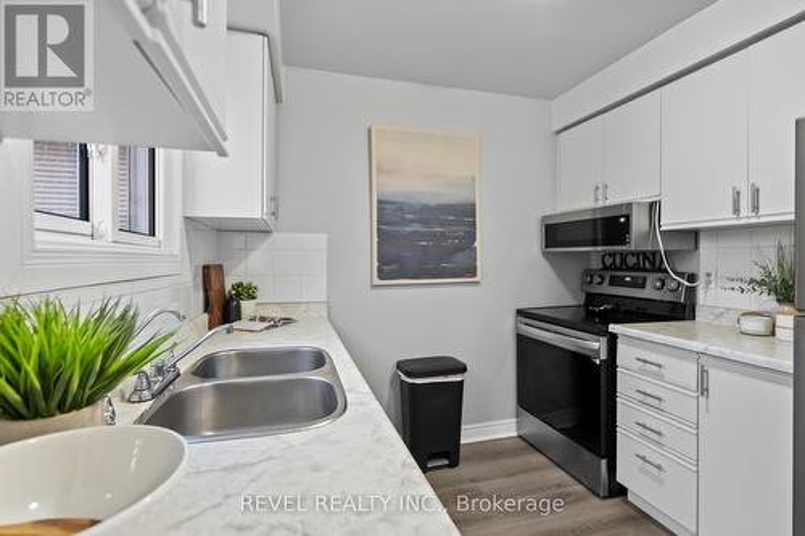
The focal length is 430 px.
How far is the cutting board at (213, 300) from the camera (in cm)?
224.2
